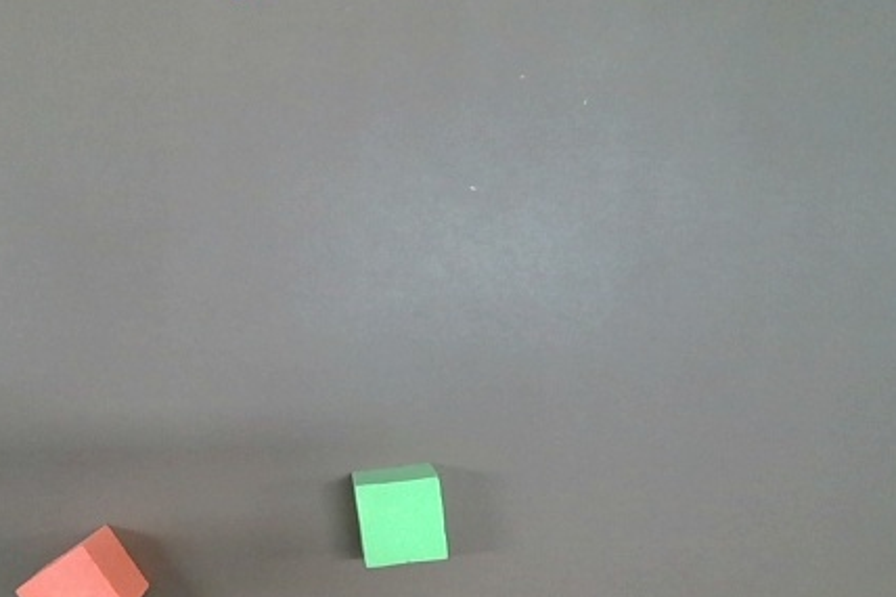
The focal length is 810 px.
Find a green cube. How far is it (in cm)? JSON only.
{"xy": [398, 518], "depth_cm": 56.4}
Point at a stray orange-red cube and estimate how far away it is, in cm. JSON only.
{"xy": [82, 589], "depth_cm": 57.9}
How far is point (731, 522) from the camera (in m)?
0.622
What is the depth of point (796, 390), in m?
0.609
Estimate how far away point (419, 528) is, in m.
0.564
